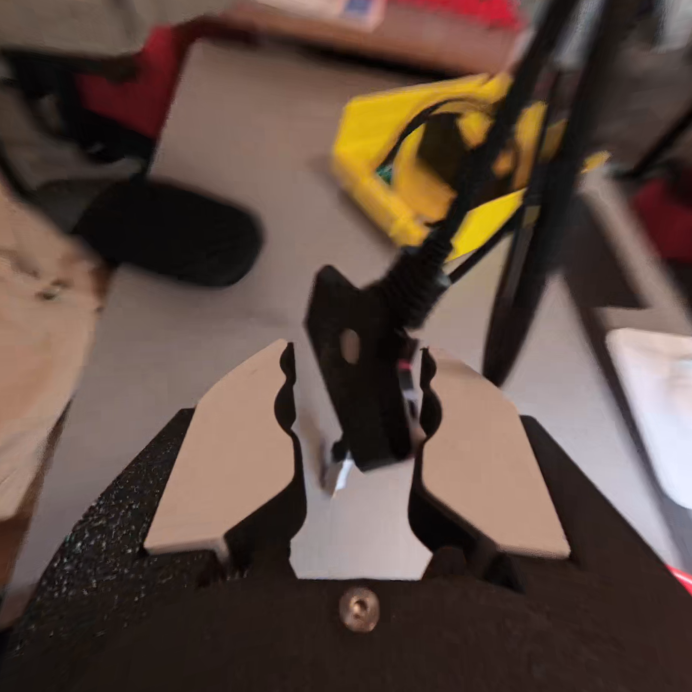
Q: Along the viewing direction, how far away is the yellow bin located at column 399, row 178?
Options: 0.853 m | 0.534 m | 1.361 m | 2.174 m
A: 0.534 m
Q: Which is closer to the camera if you compare the switch located at column 362, row 383 and the spot at column 181, row 600?
Options: the switch located at column 362, row 383 | the spot at column 181, row 600
A: the spot at column 181, row 600
Q: Compute the depth of the spot at column 176, row 446 in camera coordinates.
Options: 0.043 m | 0.150 m | 0.080 m
A: 0.080 m
Q: ok so the spot at column 175, row 242 and the spot at column 451, row 205, which one is further away from the camera in this shot
Options: the spot at column 451, row 205 | the spot at column 175, row 242
A: the spot at column 175, row 242
